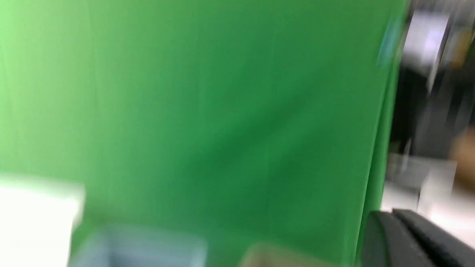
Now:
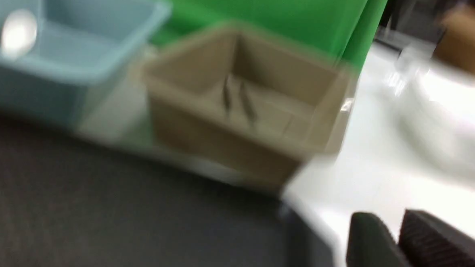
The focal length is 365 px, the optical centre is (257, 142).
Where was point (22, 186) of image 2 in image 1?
out of view
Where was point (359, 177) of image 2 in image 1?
out of view
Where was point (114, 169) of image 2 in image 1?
out of view
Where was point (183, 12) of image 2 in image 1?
[219, 242]
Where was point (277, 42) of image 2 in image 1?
[297, 263]
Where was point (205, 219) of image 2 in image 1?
out of view
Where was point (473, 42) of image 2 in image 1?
out of view
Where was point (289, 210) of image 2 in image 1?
out of view
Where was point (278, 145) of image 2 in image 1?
out of view
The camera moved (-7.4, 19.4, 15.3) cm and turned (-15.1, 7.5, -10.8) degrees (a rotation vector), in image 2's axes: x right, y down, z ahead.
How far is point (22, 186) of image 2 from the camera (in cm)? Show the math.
Match in image 1: out of view, so can't triangulate
Depth by eye ≈ 30.6 cm
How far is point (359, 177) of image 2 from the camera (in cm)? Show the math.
Match in image 1: out of view, so can't triangulate
Depth by eye ≈ 45.5 cm
